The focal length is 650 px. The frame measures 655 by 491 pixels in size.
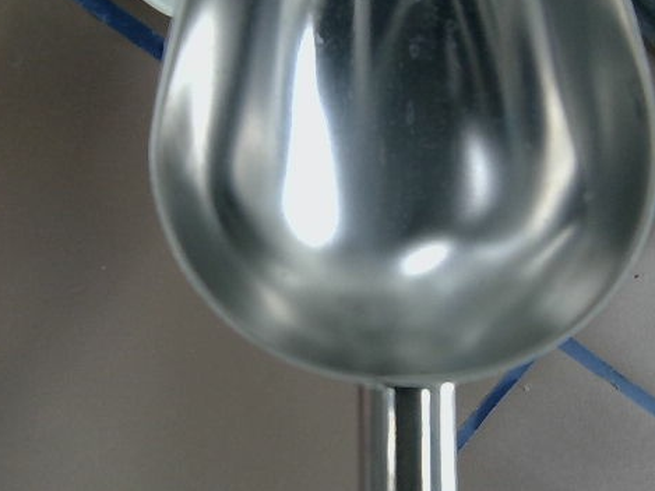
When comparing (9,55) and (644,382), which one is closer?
(9,55)

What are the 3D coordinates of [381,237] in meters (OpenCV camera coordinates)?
(0.012, -0.002, 0.136)

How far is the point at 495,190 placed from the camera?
0.141 m

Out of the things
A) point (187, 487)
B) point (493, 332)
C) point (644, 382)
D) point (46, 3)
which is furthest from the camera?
point (644, 382)

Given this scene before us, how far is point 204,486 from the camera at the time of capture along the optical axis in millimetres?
376

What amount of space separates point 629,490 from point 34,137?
42.3 cm

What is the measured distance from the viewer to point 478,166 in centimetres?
14.1

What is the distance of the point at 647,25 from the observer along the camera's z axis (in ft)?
1.079

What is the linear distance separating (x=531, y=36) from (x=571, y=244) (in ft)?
0.165

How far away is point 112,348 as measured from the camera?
1.123 ft

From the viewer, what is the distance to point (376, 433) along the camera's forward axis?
0.366 feet

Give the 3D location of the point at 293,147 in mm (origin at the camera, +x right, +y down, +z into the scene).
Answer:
(-7, -22, 143)

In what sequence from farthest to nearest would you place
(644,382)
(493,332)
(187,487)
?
(644,382) → (187,487) → (493,332)

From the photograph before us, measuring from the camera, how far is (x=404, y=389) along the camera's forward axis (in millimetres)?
111

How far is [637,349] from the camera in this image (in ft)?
1.301

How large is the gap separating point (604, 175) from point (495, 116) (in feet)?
0.103

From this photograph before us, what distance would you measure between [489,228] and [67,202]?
0.241m

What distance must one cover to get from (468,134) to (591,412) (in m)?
0.324

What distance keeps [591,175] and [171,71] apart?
104 millimetres

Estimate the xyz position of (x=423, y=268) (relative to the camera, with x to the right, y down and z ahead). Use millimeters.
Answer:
(20, 5, 135)

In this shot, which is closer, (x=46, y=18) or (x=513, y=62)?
(x=513, y=62)

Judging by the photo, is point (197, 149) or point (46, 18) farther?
point (46, 18)

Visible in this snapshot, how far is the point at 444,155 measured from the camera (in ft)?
0.459
